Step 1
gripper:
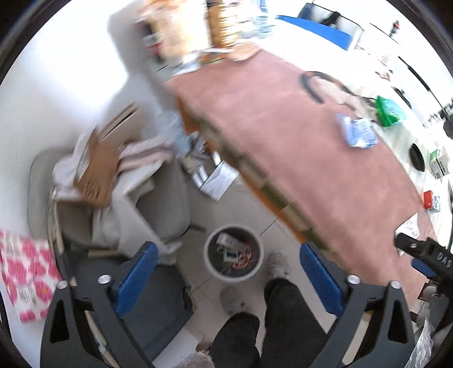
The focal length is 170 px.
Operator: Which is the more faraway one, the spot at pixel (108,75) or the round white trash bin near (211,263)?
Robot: The round white trash bin near (211,263)
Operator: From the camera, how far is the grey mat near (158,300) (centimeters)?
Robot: Approximately 57.3 centimeters
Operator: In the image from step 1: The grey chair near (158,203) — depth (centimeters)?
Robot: Approximately 57.8 centimeters
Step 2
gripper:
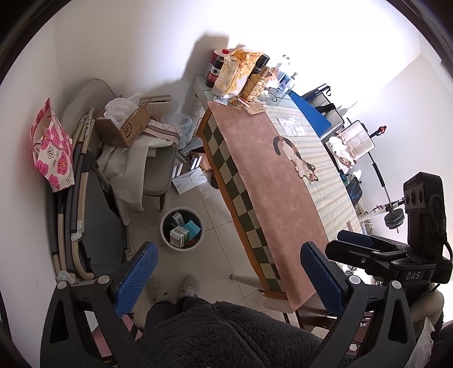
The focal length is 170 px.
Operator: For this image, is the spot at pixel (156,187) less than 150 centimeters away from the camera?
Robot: Yes
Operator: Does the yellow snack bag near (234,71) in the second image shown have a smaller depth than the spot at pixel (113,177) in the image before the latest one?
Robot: No
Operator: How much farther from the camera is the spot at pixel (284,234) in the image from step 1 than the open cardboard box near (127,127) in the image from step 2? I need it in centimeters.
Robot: 35.7 centimeters
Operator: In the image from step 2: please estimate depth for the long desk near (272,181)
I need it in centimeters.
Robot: Approximately 64.9 centimeters
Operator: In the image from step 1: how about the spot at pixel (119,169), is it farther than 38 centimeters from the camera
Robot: Yes
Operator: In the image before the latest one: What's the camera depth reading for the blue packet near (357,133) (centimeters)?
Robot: Approximately 26.9 centimeters
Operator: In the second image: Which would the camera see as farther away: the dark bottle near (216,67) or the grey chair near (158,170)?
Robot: The grey chair
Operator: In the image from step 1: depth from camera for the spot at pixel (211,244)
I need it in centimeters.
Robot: Approximately 71.7 centimeters
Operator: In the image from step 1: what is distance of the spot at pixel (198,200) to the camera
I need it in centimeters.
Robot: Approximately 101.2 centimeters
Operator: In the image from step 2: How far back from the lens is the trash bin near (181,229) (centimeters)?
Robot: Approximately 89.5 centimeters
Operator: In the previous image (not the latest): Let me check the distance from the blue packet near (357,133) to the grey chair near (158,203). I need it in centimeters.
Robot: Approximately 61.8 centimeters
